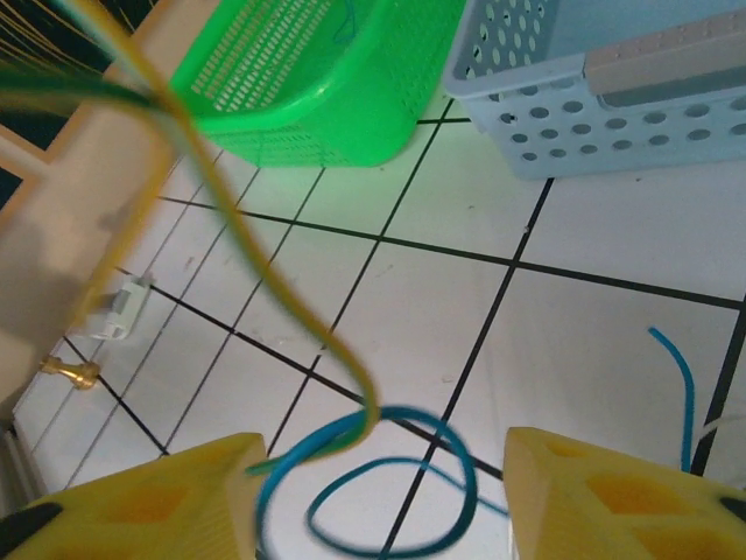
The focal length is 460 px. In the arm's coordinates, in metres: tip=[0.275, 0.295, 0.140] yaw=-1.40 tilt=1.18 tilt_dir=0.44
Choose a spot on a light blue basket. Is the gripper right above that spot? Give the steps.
Light blue basket: at (537, 76)
Spot straight below the gripper: (559, 533)
Offset right in the image: about 0.053 m, after correcting for the viewing angle (in raw pixels, the point is left of the landing spot)
Offset up in the image: about 0.143 m
Image right, in the arm's axes = (cos(yaw), sin(yaw)) = (cos(-1.40), sin(-1.40)) = (0.170, -0.985)
Image up, in the arm's axes = (-sin(yaw), cos(yaw)) = (0.985, 0.170)
Move = offset right * image right + offset up * image up = 0.053 * (0.170, -0.985) + 0.143 * (0.985, 0.170) = (0.150, -0.028) m
Goal = tip + move = (0.275, 0.295) + (0.150, -0.028) = (0.425, 0.267) m
Length of the move = sqrt(0.150^2 + (-0.028)^2) = 0.153 m
Lined up (within 0.02 m)? 0.153 >= 0.02, so no
